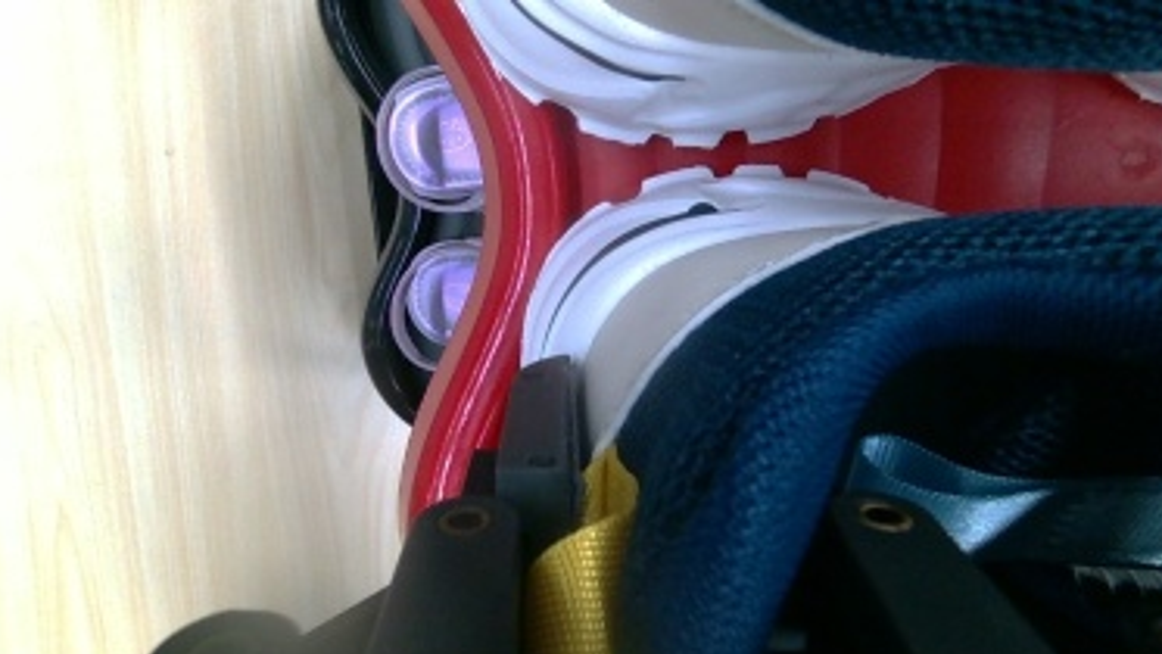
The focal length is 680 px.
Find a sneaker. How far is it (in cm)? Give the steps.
Pixel: (686, 70)
Endpoints: (503, 73), (926, 73)
Apparent size = 926 − 503 = 423 px
Real size ≈ 7.9 cm
Depth = focal length × real size / apparent size = 680 × 7.9 / 423 = 12.7 cm
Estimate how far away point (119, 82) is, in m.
0.37
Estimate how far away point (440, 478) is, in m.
0.16
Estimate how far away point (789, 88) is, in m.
0.12
